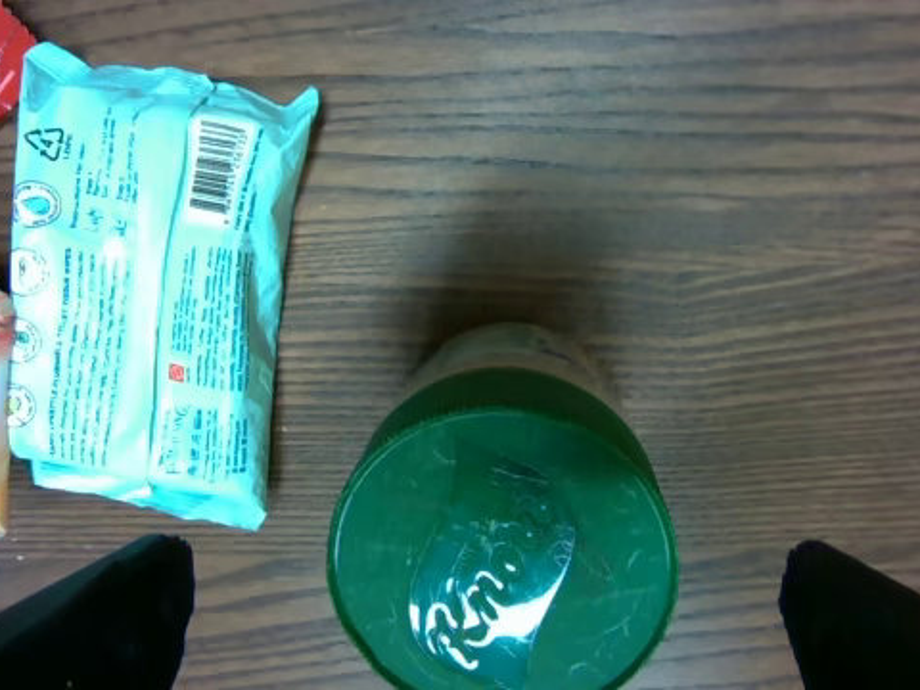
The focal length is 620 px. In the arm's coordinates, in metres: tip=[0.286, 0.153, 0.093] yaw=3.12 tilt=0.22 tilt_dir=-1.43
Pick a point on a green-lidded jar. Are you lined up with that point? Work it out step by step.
Green-lidded jar: pixel (505, 549)
Going straight down, the gripper lands at: (492, 515)
Offset right in the picture ≈ 0.002 m
Offset up in the picture ≈ -0.006 m
Picture right, in the arm's axes = (cos(yaw), sin(yaw)) = (cos(3.12), sin(3.12)) = (-1.000, 0.022)
Picture up, in the arm's axes = (-sin(yaw), cos(yaw)) = (-0.022, -1.000)
Move = offset right × picture right + offset up × picture up = 0.002 × (-1.000, 0.022) + (-0.006) × (-0.022, -1.000) = (-0.002, 0.006) m
New position = tip + move = (0.286, 0.153) + (-0.002, 0.006) = (0.284, 0.159) m
Distance to move = √((-0.002)² + 0.006²) = 0.006 m
Lined up (within 0.02 m)? 0.006 < 0.02, so yes
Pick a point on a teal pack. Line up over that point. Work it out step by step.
Teal pack: pixel (160, 154)
Going straight down, the gripper lands at: (492, 515)
Offset right in the picture ≈ -0.093 m
Offset up in the picture ≈ 0.068 m
Picture right, in the arm's axes = (cos(yaw), sin(yaw)) = (cos(3.12), sin(3.12)) = (-1.000, 0.022)
Picture up, in the arm's axes = (-sin(yaw), cos(yaw)) = (-0.022, -1.000)
Move = offset right × picture right + offset up × picture up = -0.093 × (-1.000, 0.022) + 0.068 × (-0.022, -1.000) = (0.092, -0.070) m
New position = tip + move = (0.286, 0.153) + (0.092, -0.070) = (0.378, 0.083) m
Distance to move = √(0.092² + (-0.070)²) = 0.116 m
Lined up before the move (within 0.02 m)? 0.116 ≥ 0.02, so no
